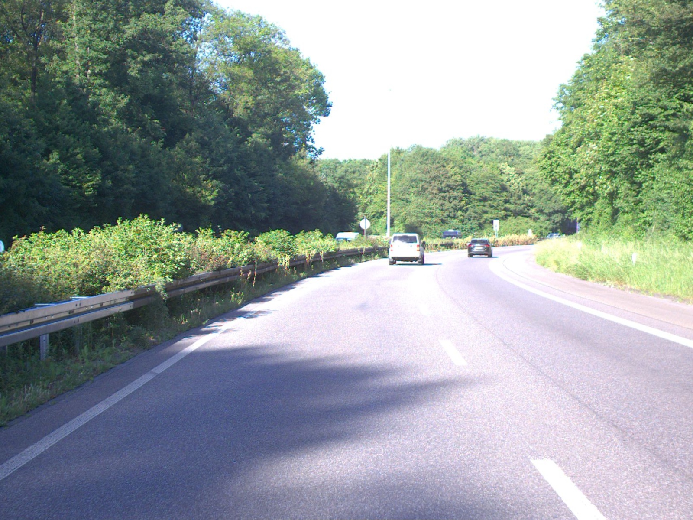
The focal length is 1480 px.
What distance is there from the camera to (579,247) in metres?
71.1

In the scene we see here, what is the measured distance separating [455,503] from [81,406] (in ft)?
18.5

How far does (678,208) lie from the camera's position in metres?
61.4

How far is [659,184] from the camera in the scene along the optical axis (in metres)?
68.2

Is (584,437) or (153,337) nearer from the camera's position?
(584,437)

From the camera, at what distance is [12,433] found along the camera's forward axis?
11447mm

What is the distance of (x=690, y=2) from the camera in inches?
1875

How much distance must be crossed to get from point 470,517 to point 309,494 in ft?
3.84

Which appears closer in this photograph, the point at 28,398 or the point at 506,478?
the point at 506,478

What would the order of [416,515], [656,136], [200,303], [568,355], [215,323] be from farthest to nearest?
[656,136]
[200,303]
[215,323]
[568,355]
[416,515]

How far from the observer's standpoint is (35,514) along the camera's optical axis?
814 centimetres

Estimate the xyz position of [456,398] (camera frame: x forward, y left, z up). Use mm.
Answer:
(14208, -1051, -1311)

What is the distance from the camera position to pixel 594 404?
45.2 feet

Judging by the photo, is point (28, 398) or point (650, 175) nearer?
point (28, 398)

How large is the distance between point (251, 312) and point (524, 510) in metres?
20.6

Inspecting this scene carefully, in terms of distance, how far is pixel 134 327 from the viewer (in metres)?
20.3

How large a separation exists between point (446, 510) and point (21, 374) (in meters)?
6.98

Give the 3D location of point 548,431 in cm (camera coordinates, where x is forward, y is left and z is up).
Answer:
(1175, -161, -135)

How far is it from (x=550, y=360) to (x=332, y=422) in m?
6.72

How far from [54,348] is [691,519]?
10844mm

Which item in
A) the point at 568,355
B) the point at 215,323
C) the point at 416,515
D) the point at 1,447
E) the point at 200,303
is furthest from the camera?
the point at 200,303

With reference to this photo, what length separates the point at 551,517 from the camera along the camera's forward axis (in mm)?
8097

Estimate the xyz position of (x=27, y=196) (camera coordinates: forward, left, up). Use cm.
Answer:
(7641, 1639, 326)
